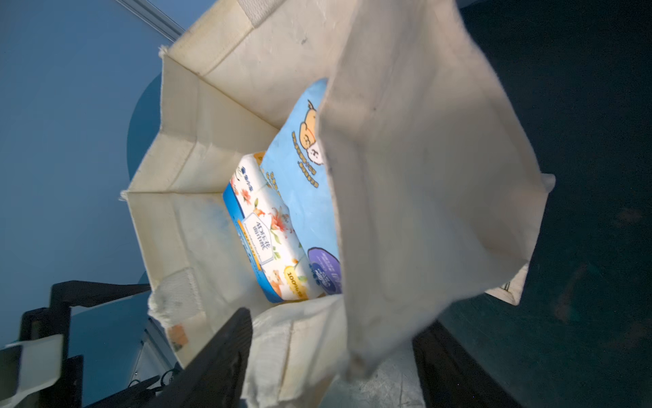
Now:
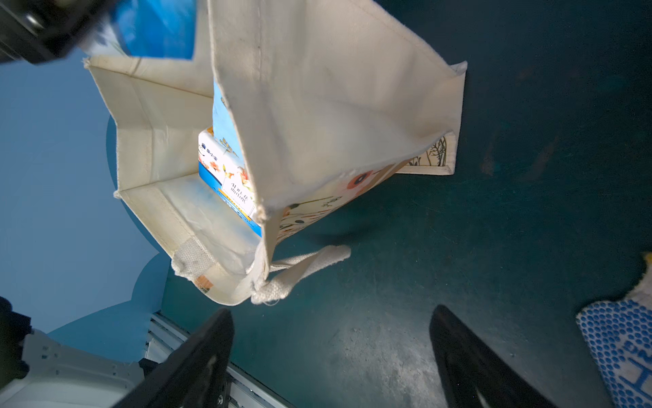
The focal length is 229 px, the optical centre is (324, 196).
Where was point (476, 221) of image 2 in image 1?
[538, 370]
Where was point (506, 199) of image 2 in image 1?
[581, 360]
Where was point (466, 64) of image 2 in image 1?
[554, 178]
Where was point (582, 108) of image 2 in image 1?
out of view
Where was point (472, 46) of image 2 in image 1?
[564, 155]
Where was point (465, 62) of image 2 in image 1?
[552, 176]
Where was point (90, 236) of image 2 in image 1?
[99, 230]
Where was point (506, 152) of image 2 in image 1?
[590, 303]
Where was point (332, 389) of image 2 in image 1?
out of view
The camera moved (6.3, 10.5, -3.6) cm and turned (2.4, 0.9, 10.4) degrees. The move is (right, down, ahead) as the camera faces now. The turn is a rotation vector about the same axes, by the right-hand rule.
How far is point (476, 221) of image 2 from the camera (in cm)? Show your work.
In image 1: (538, 370)
Lens distortion: small, but non-square pixels can throw off triangulation
Depth by eye ≈ 26.3 cm
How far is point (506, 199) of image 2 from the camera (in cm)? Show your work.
In image 1: (581, 360)
Lens distortion: small, but non-square pixels can throw off triangulation
Depth by eye ≈ 25.1 cm
